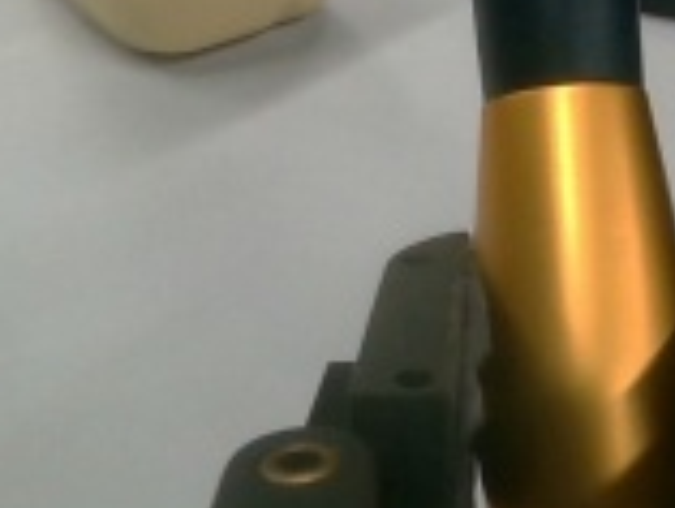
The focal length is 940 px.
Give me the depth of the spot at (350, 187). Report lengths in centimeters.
Approx. 27.3 centimeters.
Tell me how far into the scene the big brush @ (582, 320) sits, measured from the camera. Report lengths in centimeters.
Approx. 7.5 centimeters.
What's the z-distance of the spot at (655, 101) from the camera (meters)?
Approx. 0.326 meters.
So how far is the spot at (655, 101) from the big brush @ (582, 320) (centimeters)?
Approx. 27.5 centimeters.
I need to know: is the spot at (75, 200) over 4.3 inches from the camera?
Yes.
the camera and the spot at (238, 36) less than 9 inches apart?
No.
